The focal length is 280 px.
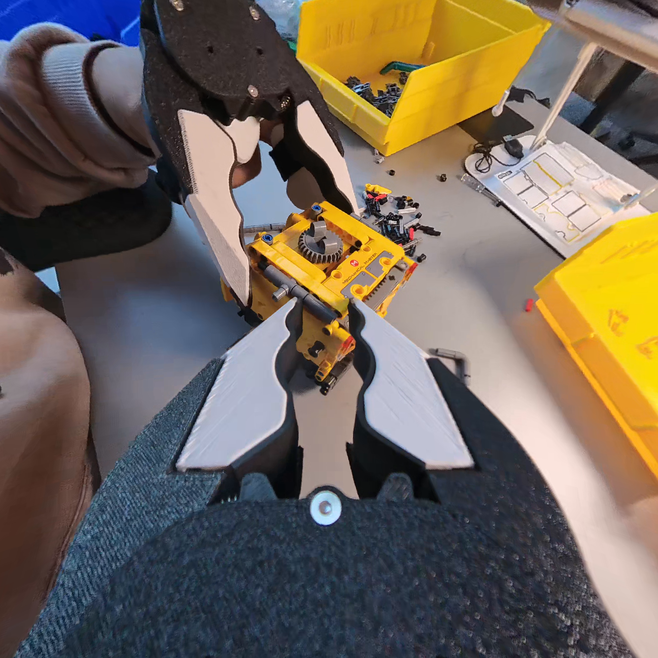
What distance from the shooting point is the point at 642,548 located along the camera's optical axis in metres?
0.207

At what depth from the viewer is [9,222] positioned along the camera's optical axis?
0.287 meters

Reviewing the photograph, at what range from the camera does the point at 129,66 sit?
162 millimetres

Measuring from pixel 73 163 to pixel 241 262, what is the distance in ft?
0.614

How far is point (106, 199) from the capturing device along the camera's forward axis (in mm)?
307

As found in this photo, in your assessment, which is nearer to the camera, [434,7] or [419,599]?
[419,599]

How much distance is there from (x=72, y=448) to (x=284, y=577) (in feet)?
0.824

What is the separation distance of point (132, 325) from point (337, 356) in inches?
8.54

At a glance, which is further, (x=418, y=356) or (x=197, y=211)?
(x=197, y=211)

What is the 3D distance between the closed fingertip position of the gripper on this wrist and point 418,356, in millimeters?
69

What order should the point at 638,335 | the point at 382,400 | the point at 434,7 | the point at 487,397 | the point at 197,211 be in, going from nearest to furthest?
1. the point at 382,400
2. the point at 197,211
3. the point at 487,397
4. the point at 638,335
5. the point at 434,7

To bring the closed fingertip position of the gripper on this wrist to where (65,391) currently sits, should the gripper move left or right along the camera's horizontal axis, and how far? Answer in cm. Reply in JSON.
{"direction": "left", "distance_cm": 19.8}

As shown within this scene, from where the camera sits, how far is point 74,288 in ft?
0.920

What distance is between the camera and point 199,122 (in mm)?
141

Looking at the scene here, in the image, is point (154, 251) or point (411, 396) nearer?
point (411, 396)

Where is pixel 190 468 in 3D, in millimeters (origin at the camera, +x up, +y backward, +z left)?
(-31, -62, 31)

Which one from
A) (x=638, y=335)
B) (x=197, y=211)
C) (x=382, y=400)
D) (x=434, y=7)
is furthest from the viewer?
(x=434, y=7)

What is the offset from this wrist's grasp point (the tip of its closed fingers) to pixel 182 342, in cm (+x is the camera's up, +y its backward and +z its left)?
(-2.8, -10.9, 13.9)

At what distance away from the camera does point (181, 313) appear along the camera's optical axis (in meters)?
0.275

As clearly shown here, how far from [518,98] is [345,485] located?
66.8 centimetres

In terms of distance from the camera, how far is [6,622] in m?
0.159

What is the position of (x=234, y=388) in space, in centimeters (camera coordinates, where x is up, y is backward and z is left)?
(-1.8, -8.2, 2.8)

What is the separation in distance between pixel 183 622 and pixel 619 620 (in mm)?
308

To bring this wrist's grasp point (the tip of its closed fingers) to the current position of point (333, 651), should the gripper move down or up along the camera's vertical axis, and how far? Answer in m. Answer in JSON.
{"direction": "down", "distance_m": 0.058}

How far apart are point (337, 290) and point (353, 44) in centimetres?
51.0

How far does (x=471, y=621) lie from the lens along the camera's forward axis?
3.9 cm

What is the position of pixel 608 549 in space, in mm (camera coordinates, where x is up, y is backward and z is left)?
(-165, -206, -208)
